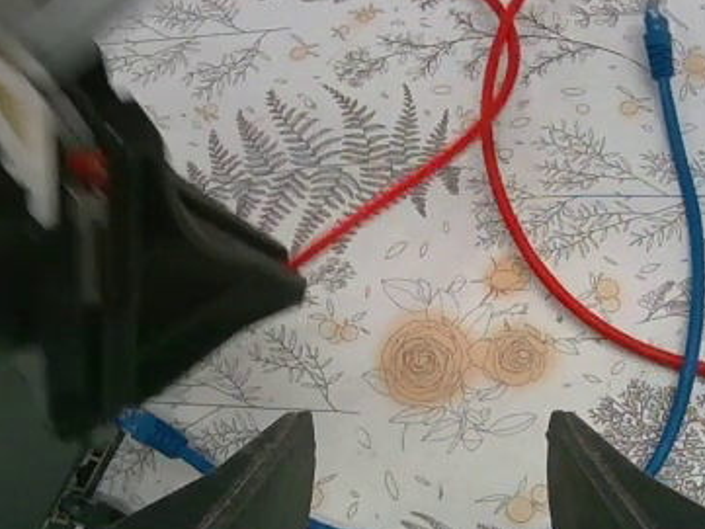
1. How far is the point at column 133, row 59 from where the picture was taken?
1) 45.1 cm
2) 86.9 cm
1)
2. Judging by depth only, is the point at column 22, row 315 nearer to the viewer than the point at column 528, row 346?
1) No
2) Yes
2)
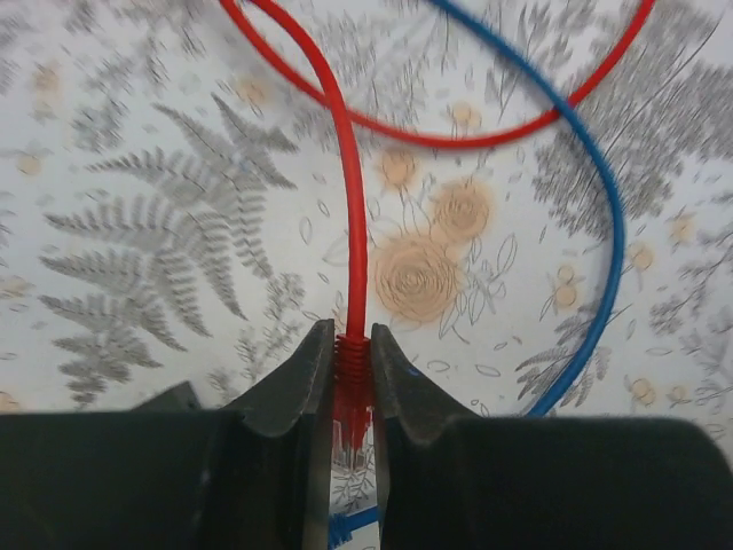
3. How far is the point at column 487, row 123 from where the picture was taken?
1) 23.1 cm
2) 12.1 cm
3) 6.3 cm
1)
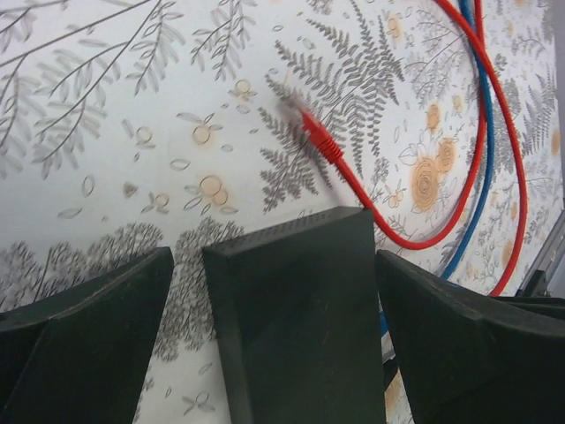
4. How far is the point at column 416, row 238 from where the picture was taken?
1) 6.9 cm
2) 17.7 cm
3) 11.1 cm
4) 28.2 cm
4)
